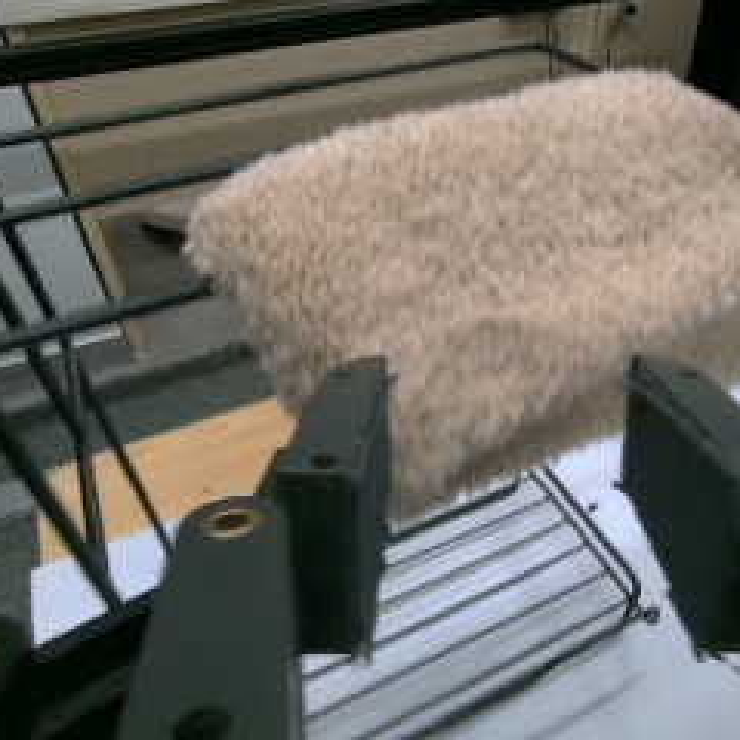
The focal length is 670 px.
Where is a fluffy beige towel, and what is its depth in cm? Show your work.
Pixel: (553, 229)
Edges: (460, 104), (602, 433)
Apparent size = √((602 - 460)² + (433 - 104)²) = 358 px
Real size ≈ 8.2 cm
Distance = focal length × real size / apparent size = 670 × 8.2 / 358 = 15.3 cm
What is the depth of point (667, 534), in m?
0.09
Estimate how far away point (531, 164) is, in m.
0.15
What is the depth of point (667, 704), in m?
0.32
